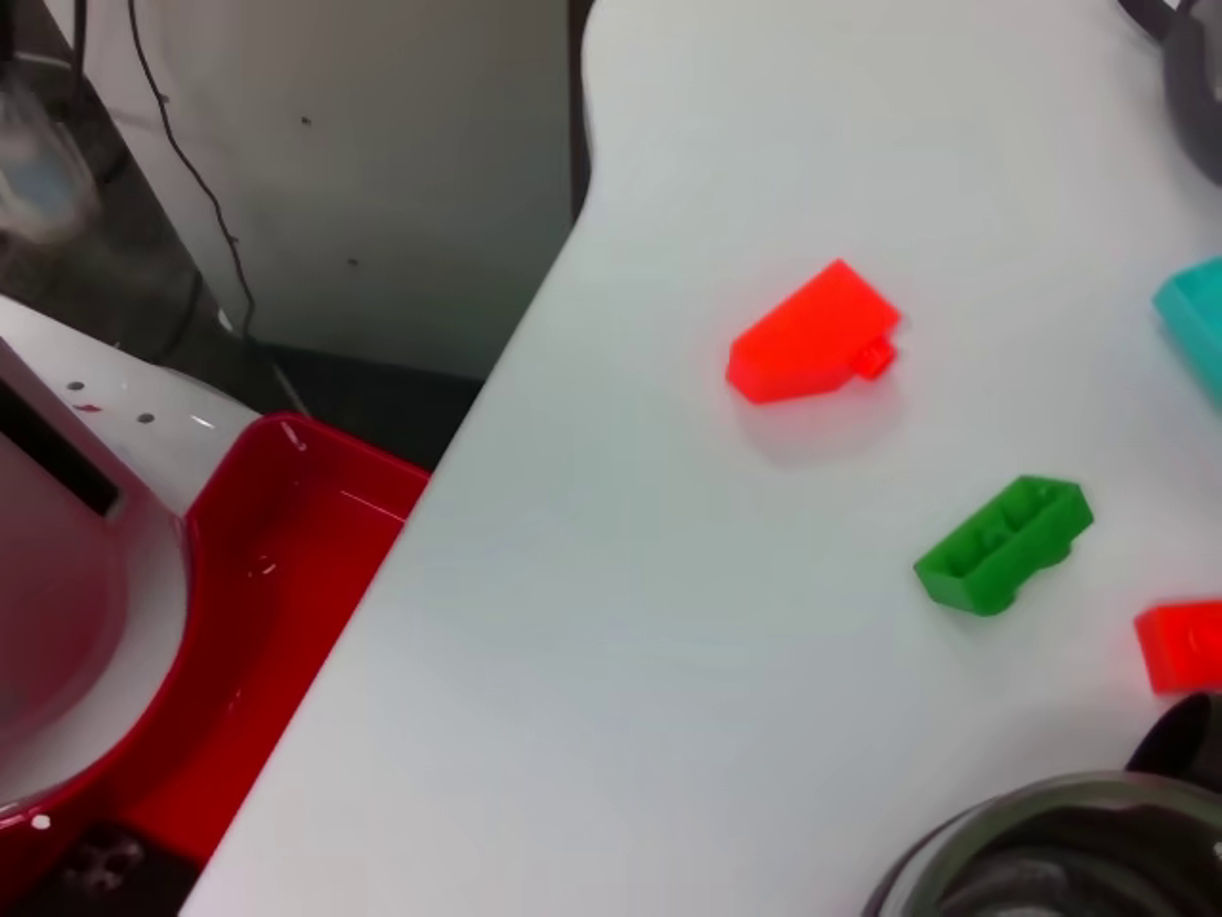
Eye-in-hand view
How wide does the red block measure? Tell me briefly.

It measures about 2.1 centimetres.

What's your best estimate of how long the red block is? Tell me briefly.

Around 3.5 centimetres, longest side.

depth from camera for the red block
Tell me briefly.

It's about 24.2 centimetres away.

